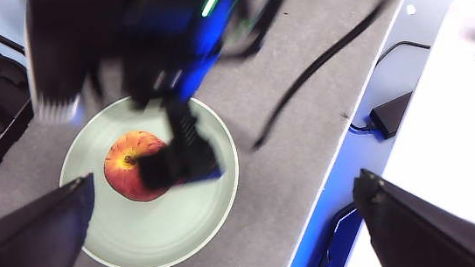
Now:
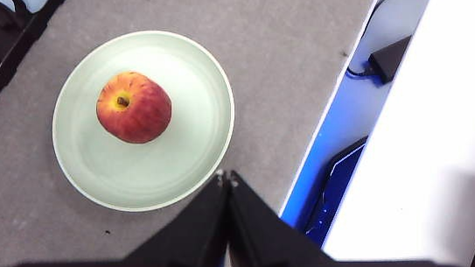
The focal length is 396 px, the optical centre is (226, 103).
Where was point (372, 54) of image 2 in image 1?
[373, 109]
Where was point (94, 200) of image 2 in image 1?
[97, 259]
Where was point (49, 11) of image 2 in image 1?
hidden
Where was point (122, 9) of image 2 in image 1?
hidden
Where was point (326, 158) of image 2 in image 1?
[331, 214]
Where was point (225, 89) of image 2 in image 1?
[229, 148]
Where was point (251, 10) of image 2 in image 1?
[255, 73]
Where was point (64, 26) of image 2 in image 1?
hidden
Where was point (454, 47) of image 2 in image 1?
[451, 112]
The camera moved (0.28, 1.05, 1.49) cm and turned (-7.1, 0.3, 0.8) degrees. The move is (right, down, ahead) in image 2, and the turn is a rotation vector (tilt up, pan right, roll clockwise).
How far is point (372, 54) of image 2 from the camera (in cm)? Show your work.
Same point in image 1: (373, 109)
Lens distortion: small
With the camera's turn undone = (373, 109) rotated by (7.1, -0.3, -0.8) degrees = (371, 58)
Shift in y = 58 - 54 = 4 px, too small to triangulate
Depth ≈ 119.1 cm
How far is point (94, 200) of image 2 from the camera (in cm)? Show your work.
Same point in image 1: (97, 259)
Lens distortion: small
With the camera's turn undone = (97, 259) rotated by (7.1, -0.3, -0.8) degrees = (102, 207)
Shift in x = 102 - 94 = 8 px, too small to triangulate
Depth ≈ 41.1 cm
